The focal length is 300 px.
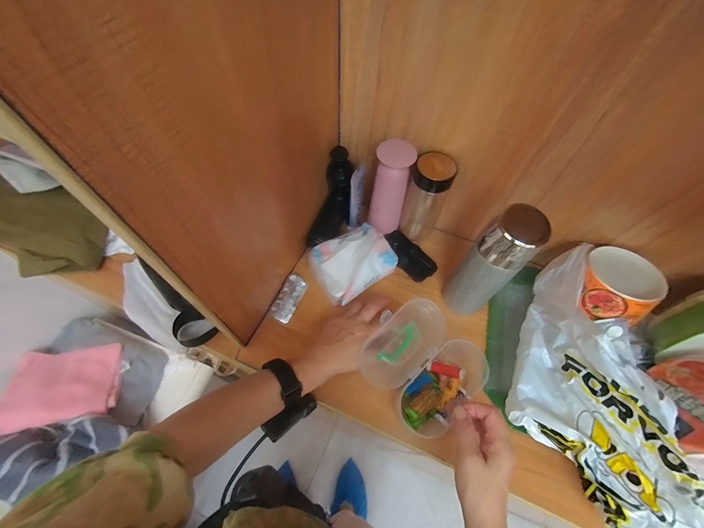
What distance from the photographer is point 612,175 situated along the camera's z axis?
40.2cm

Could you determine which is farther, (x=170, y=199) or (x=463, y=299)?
(x=463, y=299)

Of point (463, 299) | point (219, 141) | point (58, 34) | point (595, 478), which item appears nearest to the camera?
point (58, 34)

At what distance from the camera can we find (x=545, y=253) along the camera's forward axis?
0.54 metres

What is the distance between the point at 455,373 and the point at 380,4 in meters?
0.49

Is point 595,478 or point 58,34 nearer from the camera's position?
point 58,34

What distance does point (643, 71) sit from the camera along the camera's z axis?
309 millimetres

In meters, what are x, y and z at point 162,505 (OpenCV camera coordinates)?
(-0.154, 0.196, 0.245)

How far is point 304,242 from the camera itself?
567 millimetres

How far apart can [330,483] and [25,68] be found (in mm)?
1269

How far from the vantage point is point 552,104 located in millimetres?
364

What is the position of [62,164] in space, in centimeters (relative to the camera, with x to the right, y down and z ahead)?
(-15.8, -5.4, 16.4)

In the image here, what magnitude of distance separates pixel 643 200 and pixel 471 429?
386 millimetres

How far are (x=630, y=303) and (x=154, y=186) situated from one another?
581 mm

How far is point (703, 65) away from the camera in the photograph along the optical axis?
0.931 feet

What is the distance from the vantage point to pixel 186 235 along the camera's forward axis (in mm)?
267

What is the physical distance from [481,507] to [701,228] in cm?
46.1

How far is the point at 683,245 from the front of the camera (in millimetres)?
435

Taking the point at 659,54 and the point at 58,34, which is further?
the point at 659,54

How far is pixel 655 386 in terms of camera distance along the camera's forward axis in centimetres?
36.3

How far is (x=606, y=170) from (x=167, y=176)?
1.672 ft

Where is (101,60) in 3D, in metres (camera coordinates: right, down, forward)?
(-0.135, -0.110, 0.162)

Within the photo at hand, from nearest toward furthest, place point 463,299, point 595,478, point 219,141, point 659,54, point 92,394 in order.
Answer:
point 219,141
point 659,54
point 595,478
point 463,299
point 92,394
